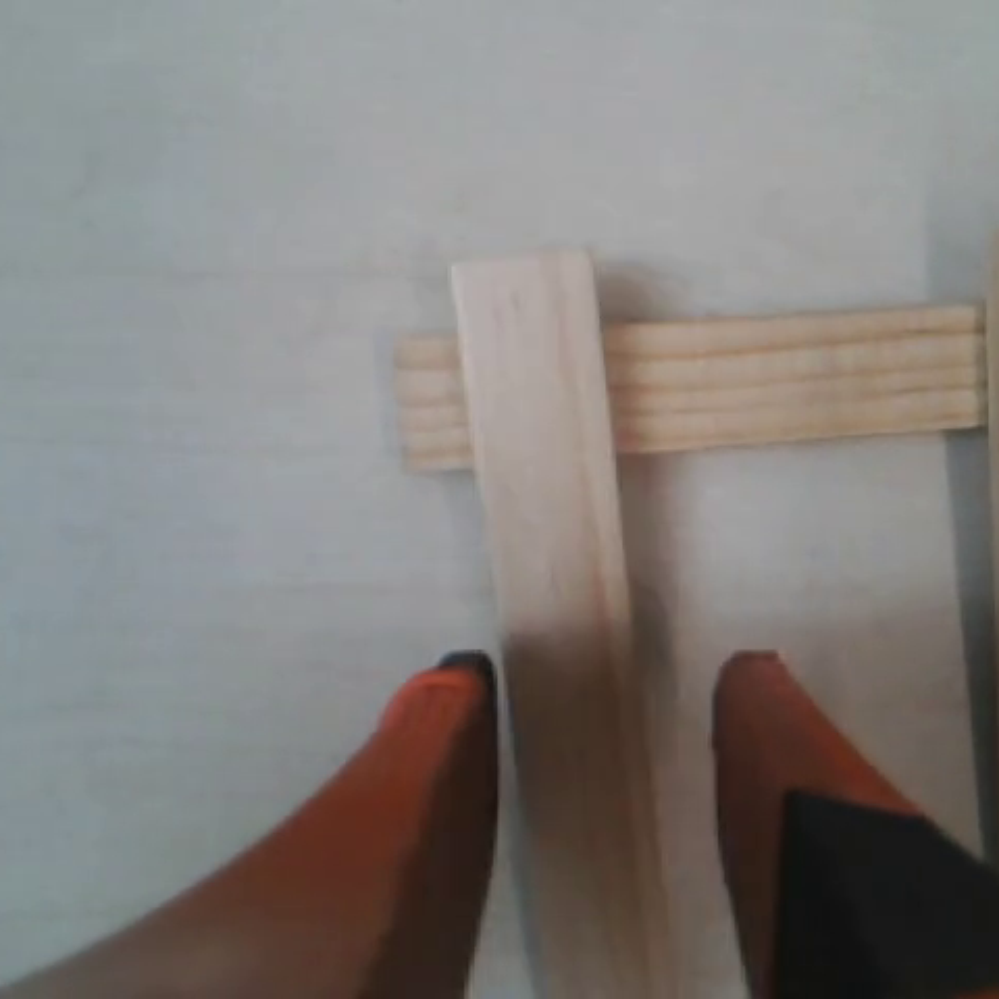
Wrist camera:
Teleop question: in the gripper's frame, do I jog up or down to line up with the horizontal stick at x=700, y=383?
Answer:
up
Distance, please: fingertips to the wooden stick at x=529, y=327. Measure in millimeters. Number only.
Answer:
47
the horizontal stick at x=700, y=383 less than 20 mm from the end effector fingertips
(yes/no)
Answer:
no
